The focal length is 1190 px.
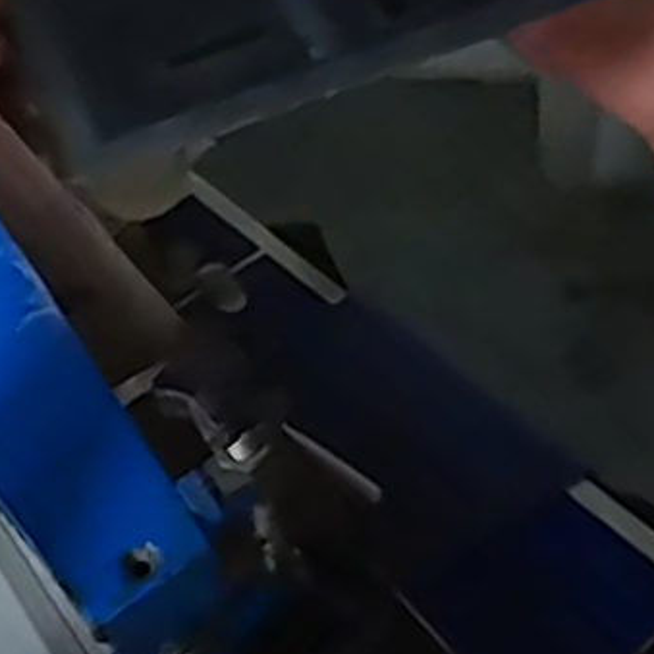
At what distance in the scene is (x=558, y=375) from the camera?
208.4 cm

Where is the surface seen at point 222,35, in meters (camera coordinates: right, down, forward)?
(-0.031, -0.085, 0.342)

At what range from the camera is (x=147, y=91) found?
1.108 feet

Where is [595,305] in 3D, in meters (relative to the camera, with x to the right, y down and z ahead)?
(0.438, -0.038, 1.991)

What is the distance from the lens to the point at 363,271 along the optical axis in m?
2.089

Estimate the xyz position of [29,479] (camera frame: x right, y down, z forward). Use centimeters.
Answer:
(-8.8, 4.5, 35.3)

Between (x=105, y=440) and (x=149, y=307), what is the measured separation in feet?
1.323

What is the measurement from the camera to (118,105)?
335mm

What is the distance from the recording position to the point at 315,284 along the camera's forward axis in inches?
33.62

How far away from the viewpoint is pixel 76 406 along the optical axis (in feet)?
1.204

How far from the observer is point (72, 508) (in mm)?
346

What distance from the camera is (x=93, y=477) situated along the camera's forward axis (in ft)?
1.149

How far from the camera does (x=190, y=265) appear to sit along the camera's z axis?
862 millimetres

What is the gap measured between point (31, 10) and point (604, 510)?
49.9cm

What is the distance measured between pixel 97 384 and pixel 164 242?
50.2 centimetres
